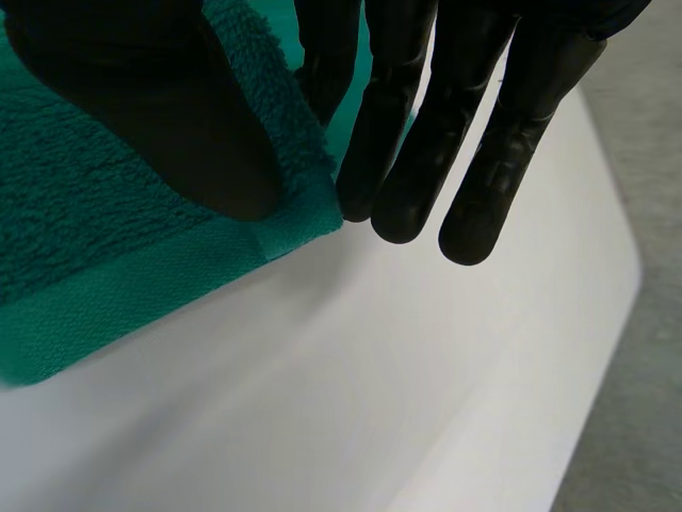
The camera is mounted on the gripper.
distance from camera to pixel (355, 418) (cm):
20.1
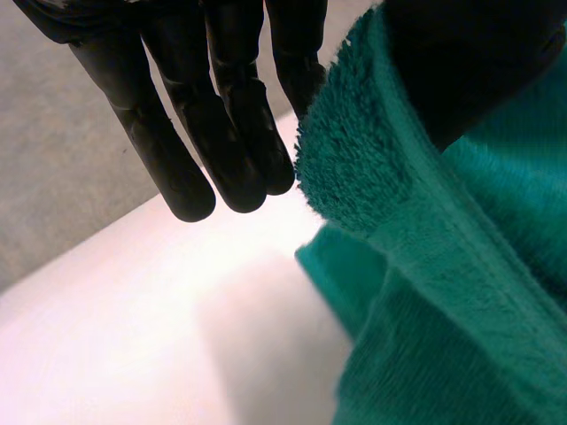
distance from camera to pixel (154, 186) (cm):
67.1
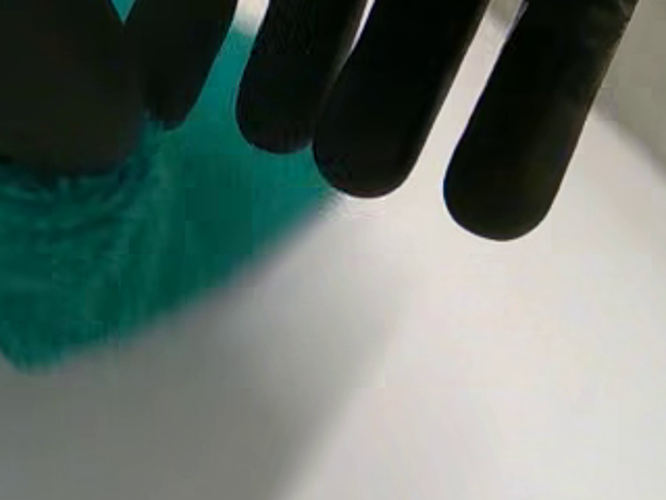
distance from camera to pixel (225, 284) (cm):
22.5
